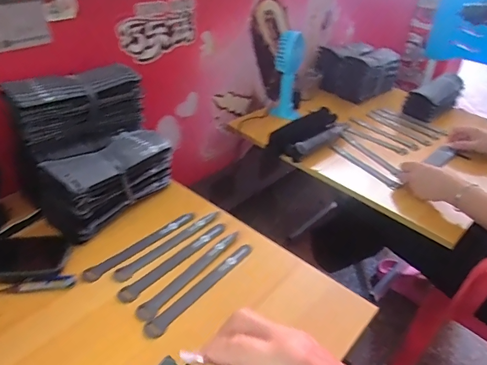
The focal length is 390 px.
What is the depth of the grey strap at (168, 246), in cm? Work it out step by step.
Endpoints: (113, 278), (218, 213)
True size ≈ 19.1 cm
Apparent size = sqrt((218 - 113)^2 + (278 - 213)^2) = 123 px
Distance = focal length * true size / apparent size = 390 * 19.1 / 123 = 60.6 cm
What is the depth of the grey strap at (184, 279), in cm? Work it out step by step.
Endpoints: (138, 318), (237, 233)
True size ≈ 18.6 cm
Apparent size = sqrt((237 - 138)^2 + (318 - 233)^2) = 130 px
Distance = focal length * true size / apparent size = 390 * 18.6 / 130 = 55.8 cm
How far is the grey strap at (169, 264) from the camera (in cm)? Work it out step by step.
Endpoints: (119, 299), (224, 227)
True size ≈ 19.0 cm
Apparent size = sqrt((224 - 119)^2 + (299 - 227)^2) = 127 px
Distance = focal length * true size / apparent size = 390 * 19.0 / 127 = 58.3 cm
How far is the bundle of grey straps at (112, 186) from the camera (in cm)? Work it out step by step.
Endpoints: (39, 204), (172, 154)
True size ≈ 24.0 cm
Apparent size = sqrt((172 - 39)^2 + (204 - 154)^2) = 142 px
Distance = focal length * true size / apparent size = 390 * 24.0 / 142 = 65.9 cm
